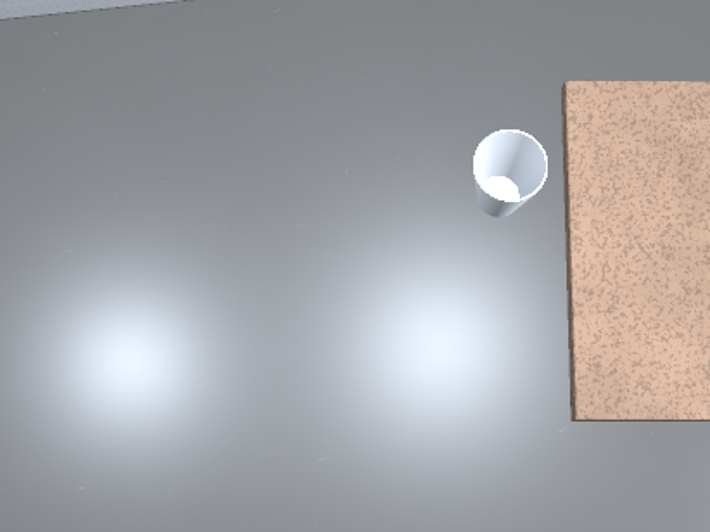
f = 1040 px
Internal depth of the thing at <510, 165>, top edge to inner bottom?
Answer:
7.5cm
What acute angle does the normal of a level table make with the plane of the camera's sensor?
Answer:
78°
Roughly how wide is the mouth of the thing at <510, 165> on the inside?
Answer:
4.8cm
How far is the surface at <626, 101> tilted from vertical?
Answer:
90°
